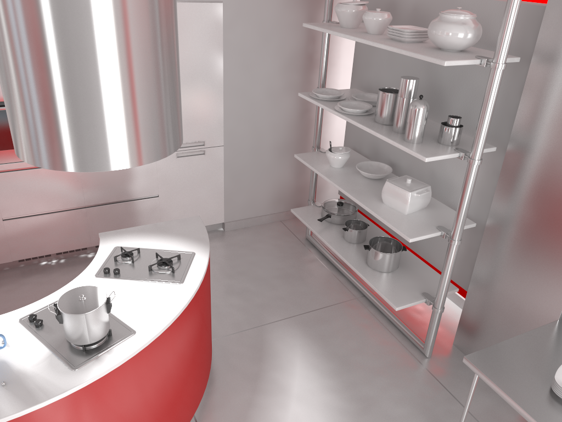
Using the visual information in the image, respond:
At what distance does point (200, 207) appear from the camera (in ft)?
14.6

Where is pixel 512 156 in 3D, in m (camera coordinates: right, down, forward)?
(1.30, -0.30, 2.74)

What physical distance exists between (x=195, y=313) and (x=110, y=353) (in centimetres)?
52

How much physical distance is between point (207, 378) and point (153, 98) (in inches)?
70.8

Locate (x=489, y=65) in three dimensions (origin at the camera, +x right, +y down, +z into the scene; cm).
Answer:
(107, -75, 250)

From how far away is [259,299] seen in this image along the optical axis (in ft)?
12.4

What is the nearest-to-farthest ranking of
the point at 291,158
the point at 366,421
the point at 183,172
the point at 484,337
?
1. the point at 366,421
2. the point at 484,337
3. the point at 183,172
4. the point at 291,158

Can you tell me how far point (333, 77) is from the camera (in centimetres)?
450

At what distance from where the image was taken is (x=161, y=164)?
13.5 ft

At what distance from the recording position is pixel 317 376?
3.10m

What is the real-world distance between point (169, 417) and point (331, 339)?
1368mm

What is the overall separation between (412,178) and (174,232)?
63.0 inches

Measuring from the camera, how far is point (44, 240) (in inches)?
156

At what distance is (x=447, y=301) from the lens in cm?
387

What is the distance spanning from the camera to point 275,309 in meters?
3.68

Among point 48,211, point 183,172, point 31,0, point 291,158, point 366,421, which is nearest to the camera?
point 31,0

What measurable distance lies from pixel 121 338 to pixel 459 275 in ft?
7.57

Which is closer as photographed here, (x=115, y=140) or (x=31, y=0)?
(x=31, y=0)

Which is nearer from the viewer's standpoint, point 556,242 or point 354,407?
point 556,242

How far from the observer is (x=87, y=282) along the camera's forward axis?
2.41 meters

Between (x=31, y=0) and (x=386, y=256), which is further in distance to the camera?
(x=386, y=256)

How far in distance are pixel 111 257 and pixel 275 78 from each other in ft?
7.59

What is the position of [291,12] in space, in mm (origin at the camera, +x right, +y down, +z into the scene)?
(84, -1643, 4041)
